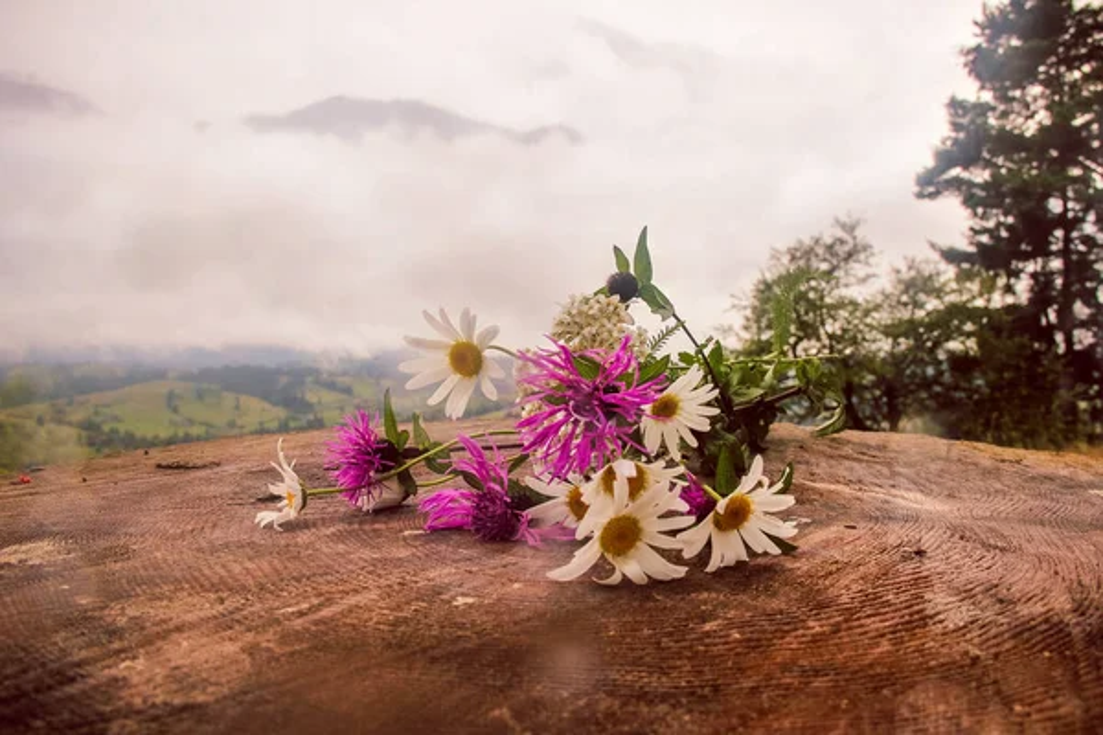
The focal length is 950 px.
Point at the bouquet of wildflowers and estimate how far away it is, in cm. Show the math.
Pixel: (587, 438)
Opposite edges: (278, 449), (841, 421)
Size in the image = √((841 - 278)² + (449 - 421)²) = 564 px
Real size ≈ 20.9 cm
Depth = focal length · real size / size in the image = 950 · 20.9 / 564 = 35.2 cm
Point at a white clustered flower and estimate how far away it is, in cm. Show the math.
Pixel: (598, 324)
Opposite edges: (556, 316), (646, 335)
Size in the image = √((646 - 556)² + (335 - 316)²) = 92 px
Real size ≈ 3.6 cm
Depth = focal length · real size / size in the image = 950 · 3.6 / 92 = 37.2 cm
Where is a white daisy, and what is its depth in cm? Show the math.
Pixel: (633, 541)
Opposite edges: (559, 581), (682, 504)
Size in the image = √((682 - 559)² + (581 - 504)²) = 145 px
Real size ≈ 4.6 cm
Depth = focal length · real size / size in the image = 950 · 4.6 / 145 = 30.1 cm
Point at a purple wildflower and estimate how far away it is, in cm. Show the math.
Pixel: (583, 407)
Opposite edges: (523, 449), (638, 368)
Size in the image = √((638 - 523)² + (449 - 368)²) = 141 px
Real size ≈ 4.9 cm
Depth = focal length · real size / size in the image = 950 · 4.9 / 141 = 33.0 cm
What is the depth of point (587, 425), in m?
0.33
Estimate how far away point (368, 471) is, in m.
0.40
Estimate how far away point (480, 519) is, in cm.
35.3
